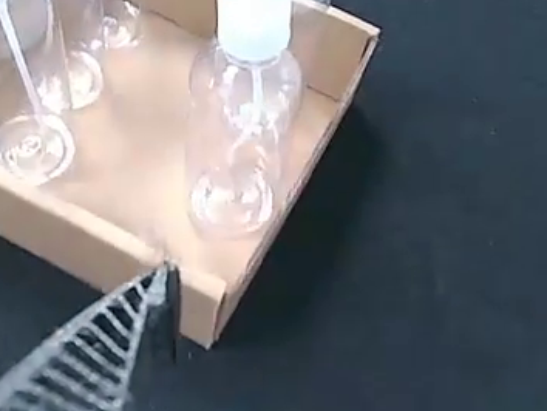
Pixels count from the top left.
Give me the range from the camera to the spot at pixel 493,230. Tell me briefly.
Roughly 303 millimeters from the viewpoint.
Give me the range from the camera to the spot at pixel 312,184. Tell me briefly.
Roughly 306 millimeters from the viewpoint.
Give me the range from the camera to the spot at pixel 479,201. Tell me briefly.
Roughly 309 millimeters from the viewpoint.
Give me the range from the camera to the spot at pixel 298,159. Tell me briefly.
Roughly 312 millimeters from the viewpoint.
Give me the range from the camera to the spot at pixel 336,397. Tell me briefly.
Roughly 266 millimeters from the viewpoint.
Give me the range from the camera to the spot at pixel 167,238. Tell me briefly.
Roughly 288 millimeters from the viewpoint.
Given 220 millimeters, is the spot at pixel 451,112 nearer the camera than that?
No.
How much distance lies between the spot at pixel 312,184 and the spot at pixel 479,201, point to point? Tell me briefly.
~73 millimeters
